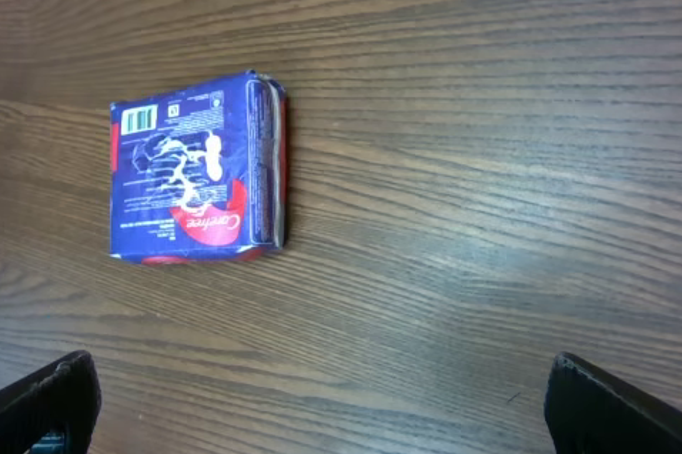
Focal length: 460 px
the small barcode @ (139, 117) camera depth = 33.1 centimetres
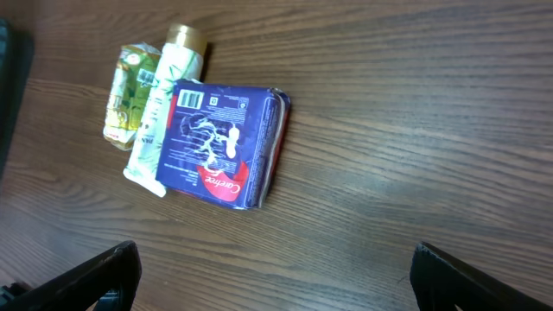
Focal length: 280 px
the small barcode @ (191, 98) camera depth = 29.8 centimetres
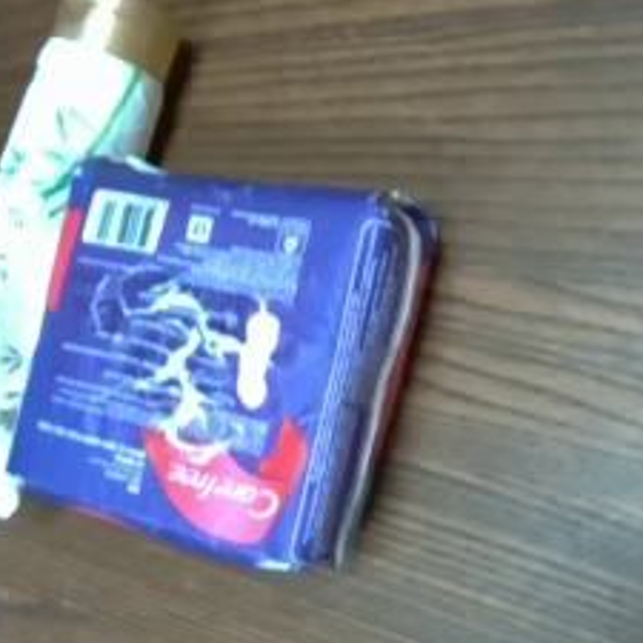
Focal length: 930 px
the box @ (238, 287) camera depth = 29.5 centimetres
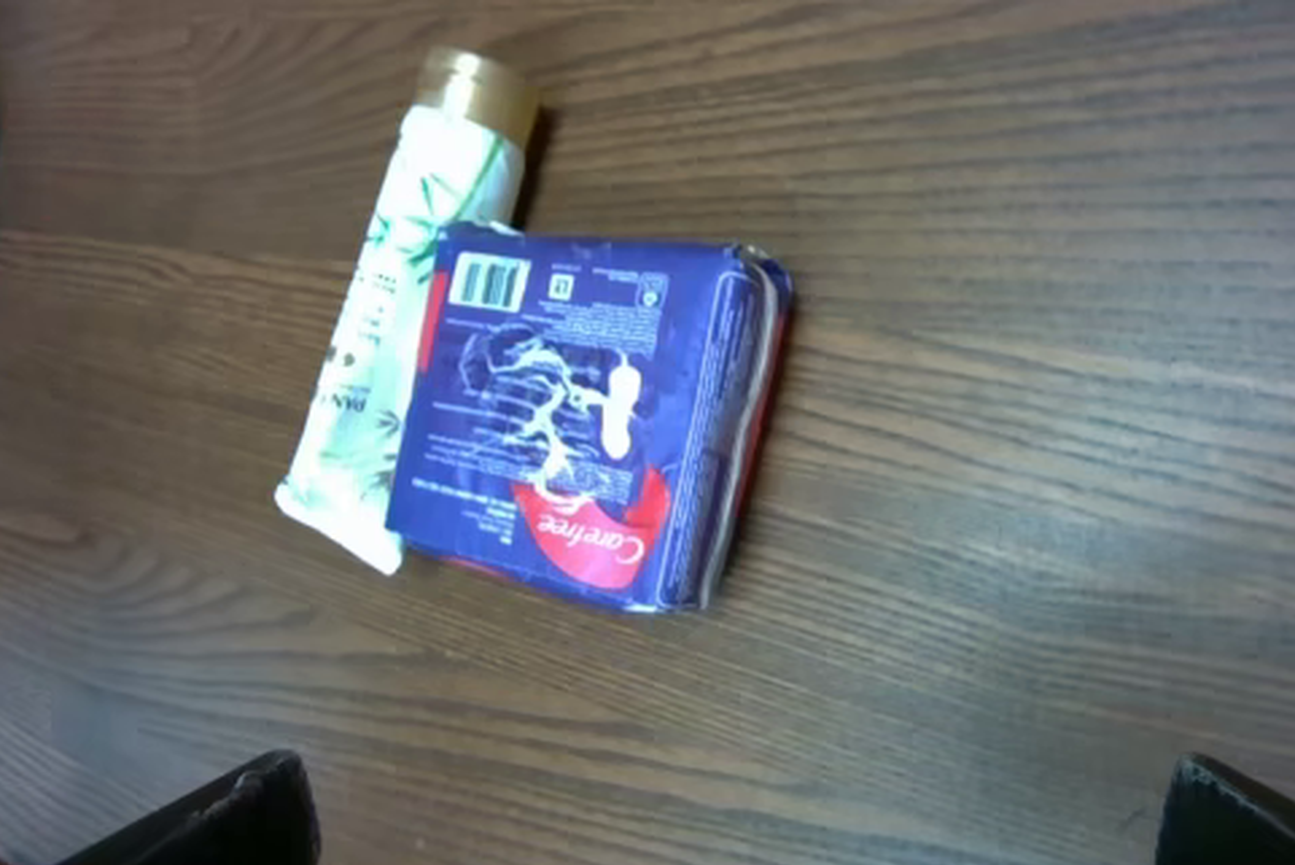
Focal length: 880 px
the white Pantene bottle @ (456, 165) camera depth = 33.8 centimetres
